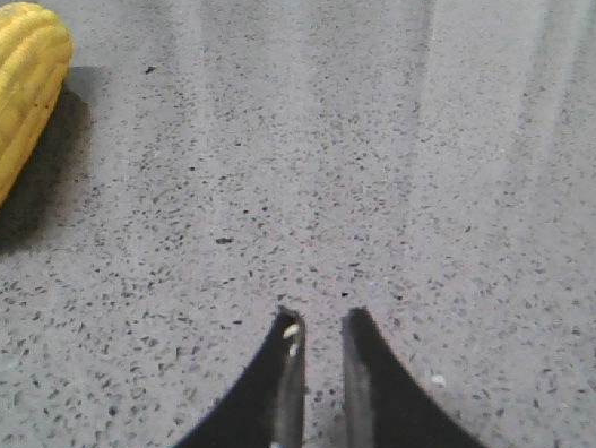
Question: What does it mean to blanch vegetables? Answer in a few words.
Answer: Boil briefly, then chill in ice water

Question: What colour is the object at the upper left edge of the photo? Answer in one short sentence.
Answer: It is yellow.

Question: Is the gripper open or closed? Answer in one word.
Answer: Open

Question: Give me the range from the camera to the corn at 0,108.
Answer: approximately 202 mm

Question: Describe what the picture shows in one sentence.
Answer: A gripper's dark fingertips reach over a speckled grey surface, with part of a yellow, corn-like object at the left edge.

